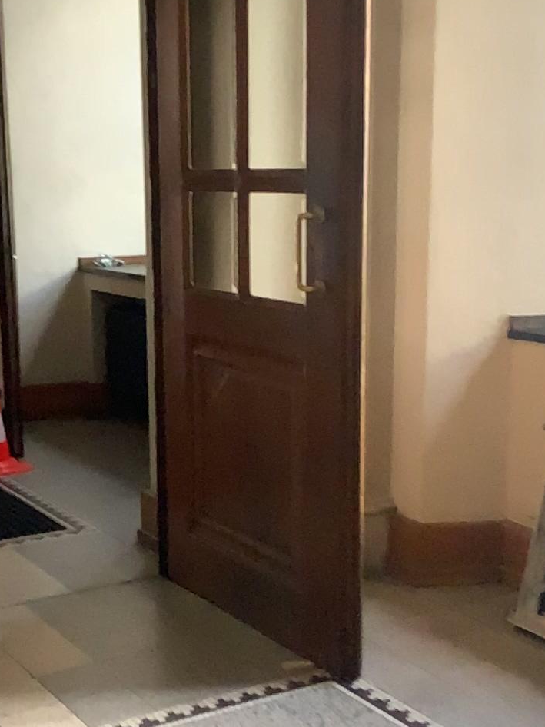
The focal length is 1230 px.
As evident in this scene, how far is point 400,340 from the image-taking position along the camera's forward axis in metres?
4.37

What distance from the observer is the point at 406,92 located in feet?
13.8

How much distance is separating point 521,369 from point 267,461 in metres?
0.99

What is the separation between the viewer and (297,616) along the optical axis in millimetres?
3646

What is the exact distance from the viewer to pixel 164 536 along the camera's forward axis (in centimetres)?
429

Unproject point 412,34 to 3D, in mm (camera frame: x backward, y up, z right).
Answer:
(-4170, 1094, 461)

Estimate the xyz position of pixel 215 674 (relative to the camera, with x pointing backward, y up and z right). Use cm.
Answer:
(-351, -90, -16)

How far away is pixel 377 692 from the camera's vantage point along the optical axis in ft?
11.1

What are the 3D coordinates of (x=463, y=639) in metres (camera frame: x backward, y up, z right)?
(-3.78, -0.85, 0.59)

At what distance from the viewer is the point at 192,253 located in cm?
421

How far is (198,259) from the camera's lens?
4.20 metres

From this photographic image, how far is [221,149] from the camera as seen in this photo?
4093 millimetres

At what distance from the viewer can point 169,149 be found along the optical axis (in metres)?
4.22
